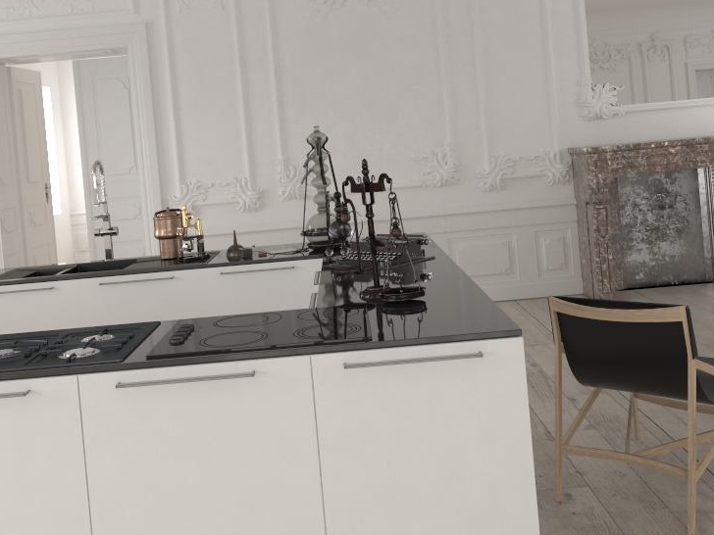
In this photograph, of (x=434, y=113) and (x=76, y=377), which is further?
(x=434, y=113)

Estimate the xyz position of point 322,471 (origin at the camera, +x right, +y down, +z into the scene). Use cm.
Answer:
(-10, 55, 243)

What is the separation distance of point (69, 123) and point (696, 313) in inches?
361

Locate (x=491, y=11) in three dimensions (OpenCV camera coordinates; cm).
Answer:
(114, -214, 710)

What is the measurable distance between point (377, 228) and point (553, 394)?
2.85 m

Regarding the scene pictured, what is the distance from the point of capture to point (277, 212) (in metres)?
7.30

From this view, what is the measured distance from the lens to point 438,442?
2428mm

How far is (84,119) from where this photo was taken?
303 inches

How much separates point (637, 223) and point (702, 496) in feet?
14.4

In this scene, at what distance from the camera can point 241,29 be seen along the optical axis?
7.08 metres

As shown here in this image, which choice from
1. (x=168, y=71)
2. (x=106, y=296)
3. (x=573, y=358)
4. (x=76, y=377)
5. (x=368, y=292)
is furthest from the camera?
(x=168, y=71)

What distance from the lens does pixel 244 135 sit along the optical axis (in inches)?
282

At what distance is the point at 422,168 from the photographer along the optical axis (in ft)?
23.9

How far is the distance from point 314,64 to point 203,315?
3349 millimetres

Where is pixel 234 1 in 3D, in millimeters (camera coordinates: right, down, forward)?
(-1020, -2217, 7018)

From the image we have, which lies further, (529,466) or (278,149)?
(278,149)

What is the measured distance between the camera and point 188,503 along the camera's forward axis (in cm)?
244

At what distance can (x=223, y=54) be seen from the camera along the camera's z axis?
710 cm

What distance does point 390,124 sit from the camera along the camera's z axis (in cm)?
722

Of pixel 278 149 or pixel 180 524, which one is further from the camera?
pixel 278 149

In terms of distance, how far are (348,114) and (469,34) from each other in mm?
1213

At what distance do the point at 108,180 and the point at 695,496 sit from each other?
6.00 meters

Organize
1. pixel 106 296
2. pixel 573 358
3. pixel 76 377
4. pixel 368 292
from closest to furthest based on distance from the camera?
1. pixel 76 377
2. pixel 368 292
3. pixel 573 358
4. pixel 106 296
